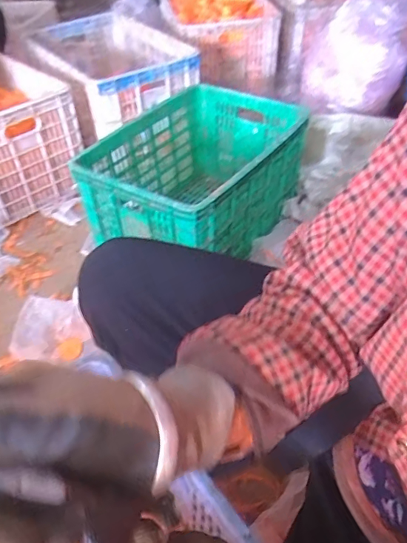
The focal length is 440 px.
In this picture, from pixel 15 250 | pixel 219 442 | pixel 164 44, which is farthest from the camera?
pixel 164 44

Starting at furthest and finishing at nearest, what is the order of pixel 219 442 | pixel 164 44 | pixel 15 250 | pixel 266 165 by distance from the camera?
pixel 164 44
pixel 15 250
pixel 266 165
pixel 219 442

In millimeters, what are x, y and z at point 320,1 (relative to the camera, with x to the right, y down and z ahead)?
(397, -897, 1662)

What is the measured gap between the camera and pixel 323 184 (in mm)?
1245

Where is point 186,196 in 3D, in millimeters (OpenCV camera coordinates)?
(-50, -211, 1357)

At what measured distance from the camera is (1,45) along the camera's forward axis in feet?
5.151

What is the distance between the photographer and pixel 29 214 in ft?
4.215

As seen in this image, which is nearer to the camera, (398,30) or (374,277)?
(374,277)

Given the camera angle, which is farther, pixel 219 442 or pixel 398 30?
pixel 398 30

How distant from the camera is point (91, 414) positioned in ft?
0.599

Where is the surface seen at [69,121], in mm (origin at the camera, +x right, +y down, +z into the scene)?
(-361, -393, 1265)

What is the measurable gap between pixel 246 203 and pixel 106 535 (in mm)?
876

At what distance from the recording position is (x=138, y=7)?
2212mm

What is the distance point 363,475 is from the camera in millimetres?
316

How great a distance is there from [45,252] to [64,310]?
0.878 feet

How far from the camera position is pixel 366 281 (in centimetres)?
29.7

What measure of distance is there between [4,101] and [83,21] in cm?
42.7

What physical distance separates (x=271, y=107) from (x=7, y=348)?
85.6cm

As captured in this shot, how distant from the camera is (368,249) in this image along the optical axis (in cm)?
29.3

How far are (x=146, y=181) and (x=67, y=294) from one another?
0.374 m

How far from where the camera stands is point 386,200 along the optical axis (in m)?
0.281

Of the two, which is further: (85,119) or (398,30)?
(85,119)

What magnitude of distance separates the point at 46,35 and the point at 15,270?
34.79 inches
